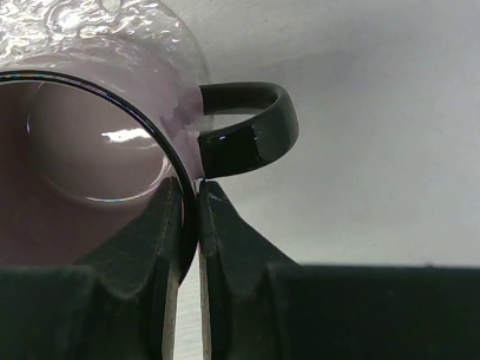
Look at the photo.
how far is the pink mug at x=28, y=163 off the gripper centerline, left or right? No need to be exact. For the pink mug at x=28, y=163: 3 in to the left.
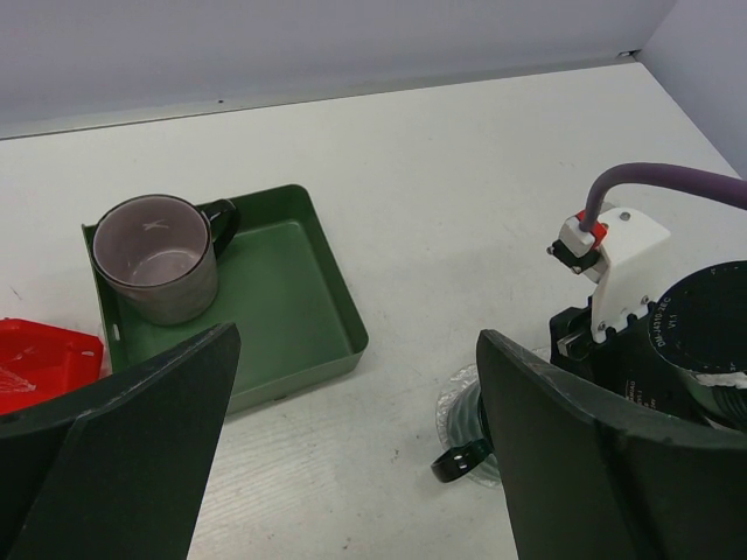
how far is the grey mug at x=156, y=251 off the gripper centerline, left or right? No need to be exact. For the grey mug at x=156, y=251: 8 in to the left.
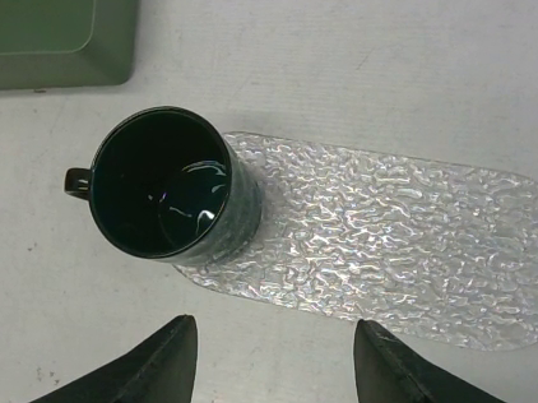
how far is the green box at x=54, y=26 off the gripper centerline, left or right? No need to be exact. For the green box at x=54, y=26: 7 in to the left.
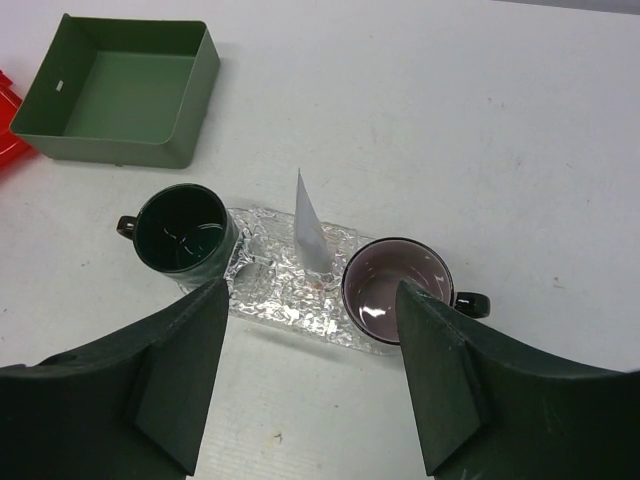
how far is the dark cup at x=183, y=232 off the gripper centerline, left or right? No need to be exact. For the dark cup at x=183, y=232: 6 in to the left.
